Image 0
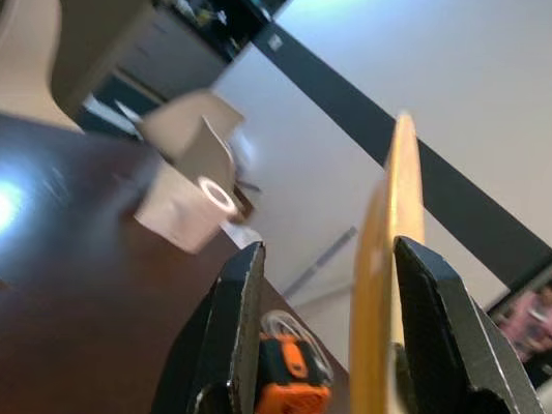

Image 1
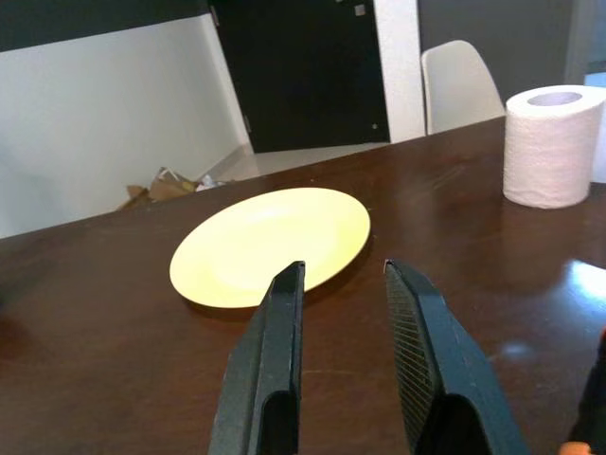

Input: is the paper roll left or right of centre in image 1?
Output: Right
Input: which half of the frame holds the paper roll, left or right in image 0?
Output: Left
